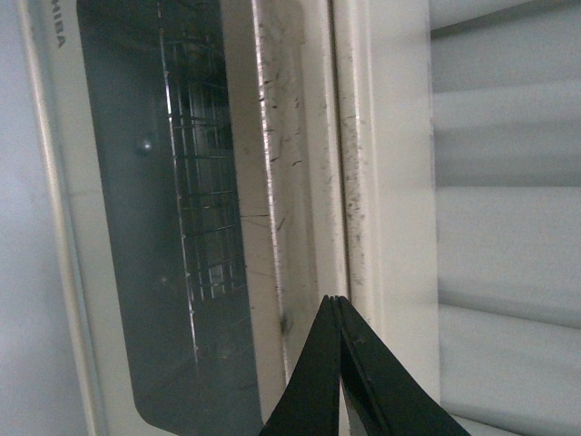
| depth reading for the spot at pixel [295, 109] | 11 cm |
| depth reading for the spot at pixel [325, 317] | 9 cm |
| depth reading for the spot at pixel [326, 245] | 12 cm |
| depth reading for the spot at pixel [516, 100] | 25 cm |
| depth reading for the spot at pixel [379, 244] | 12 cm |
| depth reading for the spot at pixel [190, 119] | 29 cm |
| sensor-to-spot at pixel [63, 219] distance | 20 cm |
